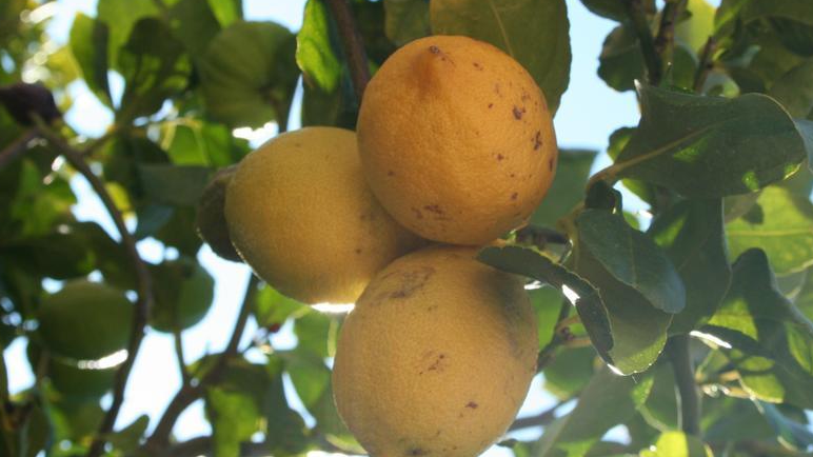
depth order the blurred leaf at (711, 144) vs the green unripe lemon at (84, 320) - farther: the green unripe lemon
estimated depth of the lemon at (434, 360): 528 mm
camera depth of the thin twig at (139, 296): 796 mm
closer one (pixel (457, 329), pixel (2, 418)): pixel (457, 329)
